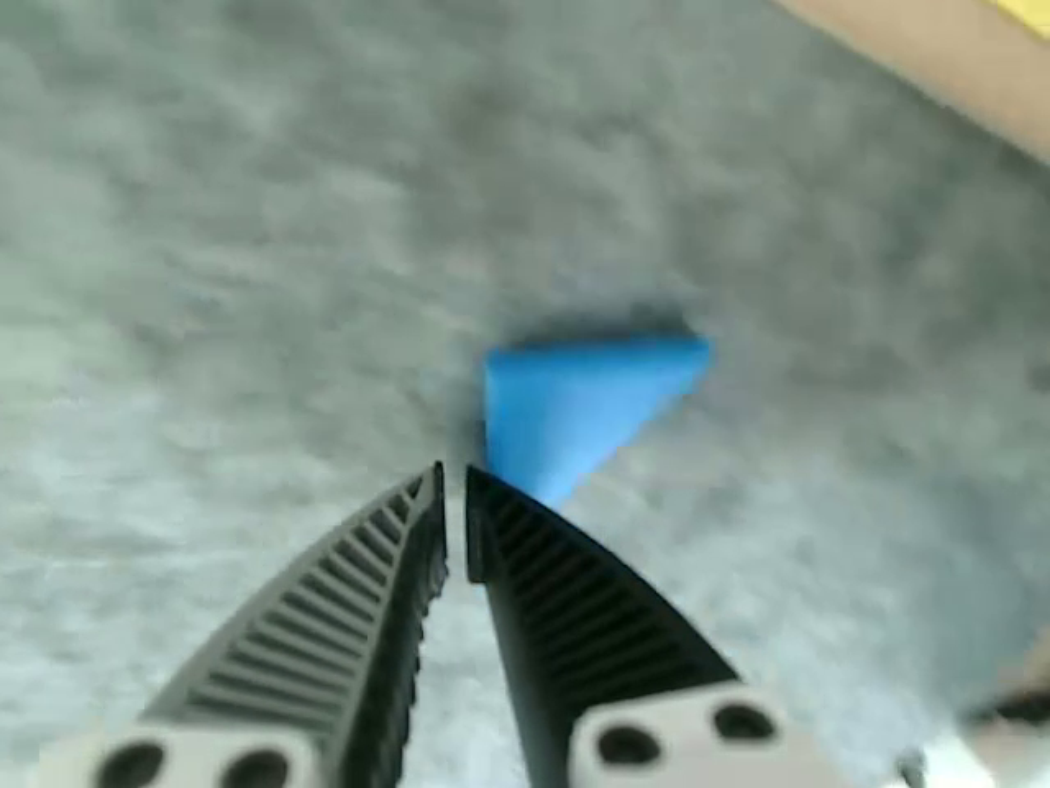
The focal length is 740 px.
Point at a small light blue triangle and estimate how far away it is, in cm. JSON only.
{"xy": [583, 403], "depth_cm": 11.6}
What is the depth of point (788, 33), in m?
0.098
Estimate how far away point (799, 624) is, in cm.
16.1
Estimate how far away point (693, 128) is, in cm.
10.2
